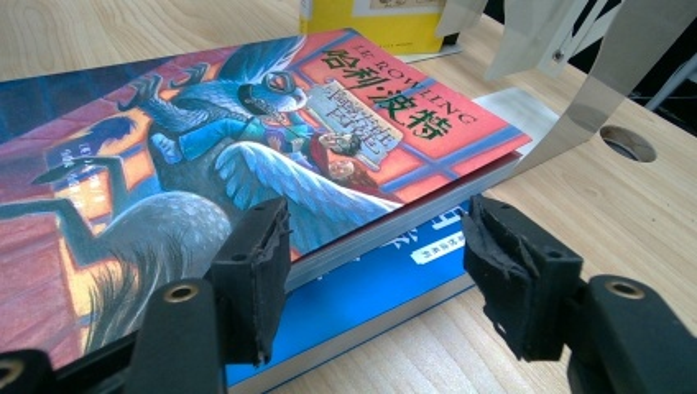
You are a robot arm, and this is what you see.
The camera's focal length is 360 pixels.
| sensor-to-pixel (454,227) distance | 17.9 cm |
| sensor-to-pixel (25,181) distance | 14.2 cm |
| sensor-to-pixel (168,212) distance | 14.3 cm |
| sensor-to-pixel (679,48) distance | 146.7 cm |
| sensor-to-pixel (604,166) distance | 29.1 cm |
| sensor-to-pixel (33,56) distance | 26.8 cm |
